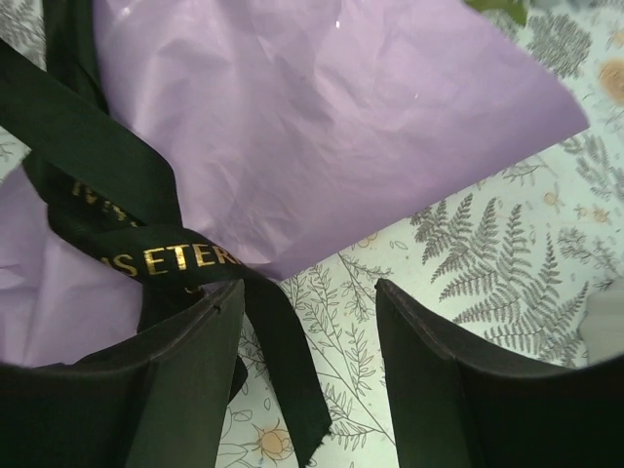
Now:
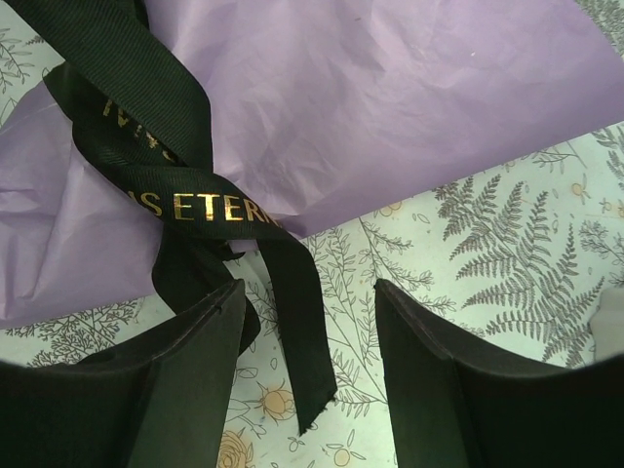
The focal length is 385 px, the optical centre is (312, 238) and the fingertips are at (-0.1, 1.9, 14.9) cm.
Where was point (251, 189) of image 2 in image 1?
[224, 242]
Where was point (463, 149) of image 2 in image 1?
[422, 182]
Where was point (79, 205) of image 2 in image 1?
[59, 278]
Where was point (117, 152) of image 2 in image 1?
[88, 226]
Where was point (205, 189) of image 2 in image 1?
[173, 242]
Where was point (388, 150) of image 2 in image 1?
[348, 192]
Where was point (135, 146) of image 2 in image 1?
[104, 220]
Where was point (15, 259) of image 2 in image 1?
[3, 334]
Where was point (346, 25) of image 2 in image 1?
[293, 85]
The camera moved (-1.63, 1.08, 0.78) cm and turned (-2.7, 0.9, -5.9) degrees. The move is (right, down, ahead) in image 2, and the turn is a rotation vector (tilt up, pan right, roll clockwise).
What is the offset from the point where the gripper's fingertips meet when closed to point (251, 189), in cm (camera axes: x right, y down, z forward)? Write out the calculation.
Same point in image 1: (224, 242)
Lens distortion: small
Without the rotation = (224, 242) rotated by (2.7, -0.9, 5.9) degrees = (219, 214)
Shift in x = 219 - 251 = -32 px
Pixels from centre = 219 - 312 = -93 px
Depth = (focal length * move right - pixels from centre * move ahead) / shift = (385 * (-1.63) - (-93) * 0.78) / (-32) = (-627.55 - (-72.54)) / (-32) = -555.01 / (-32) = 17.3 cm
Right of the camera = (x - centre x) * depth / focal length = (251 - 312) * 17.3 / 385 = -2.7 cm
Down from the camera = (y - centre y) * depth / focal length = (189 - 238) * 17.3 / 385 = -2.2 cm
Offset = (right, down, depth) - fingertips = (-2.7, -2.2, 17.3) - (-0.1, 1.9, 14.9) = (-2.6, -4.1, 2.4) cm
If I closed now, would that point be between the fingertips? no
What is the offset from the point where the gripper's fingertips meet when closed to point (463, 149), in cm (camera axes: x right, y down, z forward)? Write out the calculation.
Same point in image 1: (422, 182)
Lens distortion: small
Without the rotation = (422, 182) rotated by (2.7, -0.9, 5.9) degrees = (422, 175)
Shift in x = 422 - 463 = -41 px
Pixels from centre = 422 - 312 = 110 px
Depth = (focal length * move right - pixels from centre * move ahead) / shift = (385 * (-1.63) - 110 * 0.78) / (-41) = (-627.55 - 85.8) / (-41) = -713.35 / (-41) = 17.4 cm
Right of the camera = (x - centre x) * depth / focal length = (463 - 312) * 17.4 / 385 = 6.8 cm
Down from the camera = (y - centre y) * depth / focal length = (149 - 238) * 17.4 / 385 = -4.0 cm
Offset = (right, down, depth) - fingertips = (6.8, -4.0, 17.4) - (-0.1, 1.9, 14.9) = (6.9, -5.9, 2.5) cm
If I closed now, would that point be between the fingertips? no
